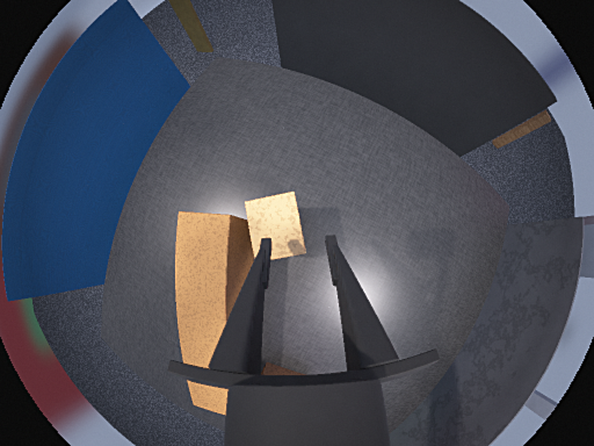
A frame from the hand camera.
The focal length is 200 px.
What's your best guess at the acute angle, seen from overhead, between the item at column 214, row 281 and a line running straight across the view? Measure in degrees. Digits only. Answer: 86
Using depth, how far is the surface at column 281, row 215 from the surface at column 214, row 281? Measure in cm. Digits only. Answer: 8.5
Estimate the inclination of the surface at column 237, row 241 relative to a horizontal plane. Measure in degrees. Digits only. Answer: 90
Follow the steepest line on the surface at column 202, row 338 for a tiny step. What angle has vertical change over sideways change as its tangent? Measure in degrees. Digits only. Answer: 0
